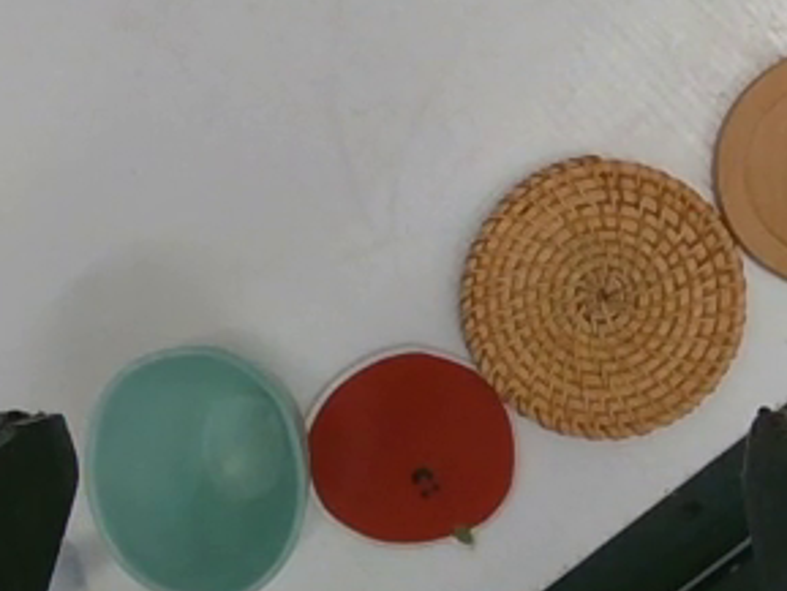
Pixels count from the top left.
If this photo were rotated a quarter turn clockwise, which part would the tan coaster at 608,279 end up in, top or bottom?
bottom

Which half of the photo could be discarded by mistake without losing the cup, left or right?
right

